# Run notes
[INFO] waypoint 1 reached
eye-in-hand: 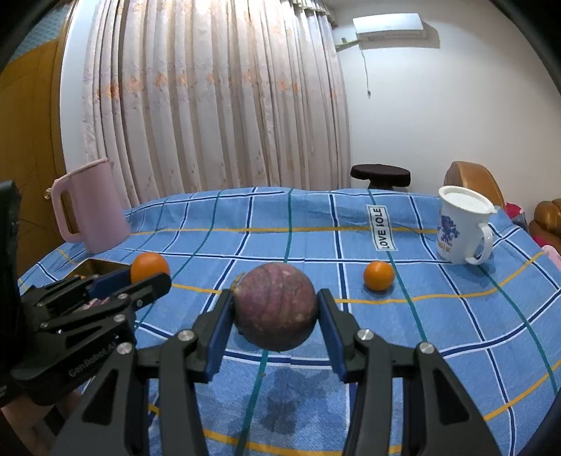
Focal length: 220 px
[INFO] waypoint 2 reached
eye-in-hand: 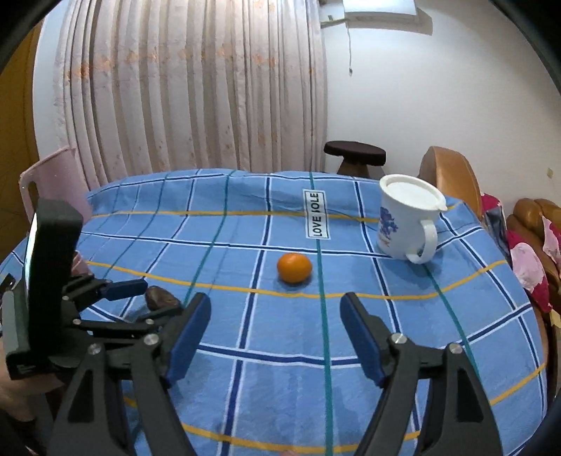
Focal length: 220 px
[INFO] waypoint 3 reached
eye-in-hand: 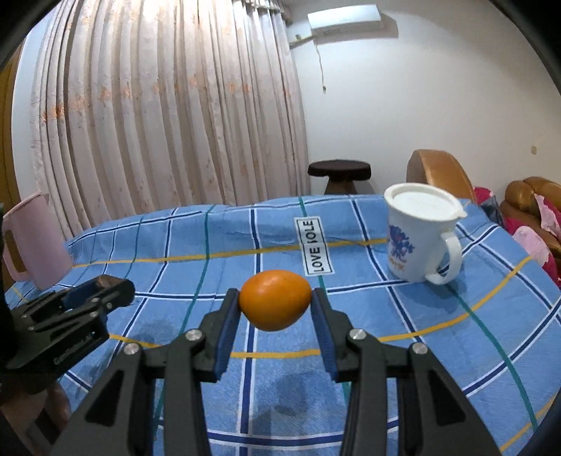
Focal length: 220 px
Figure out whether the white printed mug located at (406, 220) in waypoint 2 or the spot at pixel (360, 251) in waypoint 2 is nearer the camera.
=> The white printed mug located at (406, 220) in waypoint 2.
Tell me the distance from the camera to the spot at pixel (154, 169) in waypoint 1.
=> 98.1cm.
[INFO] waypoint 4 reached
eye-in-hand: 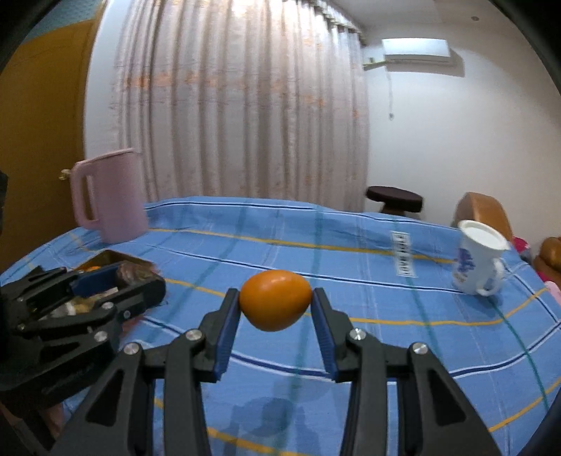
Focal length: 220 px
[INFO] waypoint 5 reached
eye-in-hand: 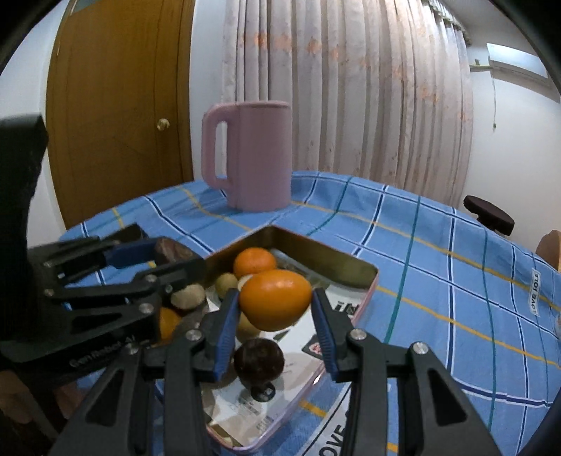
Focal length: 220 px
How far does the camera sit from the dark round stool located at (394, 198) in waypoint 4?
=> 173.0cm.
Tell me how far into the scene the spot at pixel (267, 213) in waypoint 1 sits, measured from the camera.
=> 39.0cm.
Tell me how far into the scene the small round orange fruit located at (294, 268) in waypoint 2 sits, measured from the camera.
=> 23.4cm.
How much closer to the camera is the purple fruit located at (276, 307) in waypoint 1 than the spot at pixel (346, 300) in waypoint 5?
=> 11.5cm.
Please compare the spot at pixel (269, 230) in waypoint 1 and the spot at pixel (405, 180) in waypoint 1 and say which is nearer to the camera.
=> The spot at pixel (269, 230) in waypoint 1.
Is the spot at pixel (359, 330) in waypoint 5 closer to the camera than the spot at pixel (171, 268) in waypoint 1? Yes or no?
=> Yes.
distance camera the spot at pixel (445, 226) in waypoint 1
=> 23.7cm.
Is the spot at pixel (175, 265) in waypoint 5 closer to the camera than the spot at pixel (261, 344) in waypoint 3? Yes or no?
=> Yes.
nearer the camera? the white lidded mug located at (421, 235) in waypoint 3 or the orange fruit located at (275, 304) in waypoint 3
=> The orange fruit.
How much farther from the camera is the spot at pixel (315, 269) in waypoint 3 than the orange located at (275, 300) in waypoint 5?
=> 16.6cm.
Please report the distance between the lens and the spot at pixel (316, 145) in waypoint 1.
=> 192.5cm.
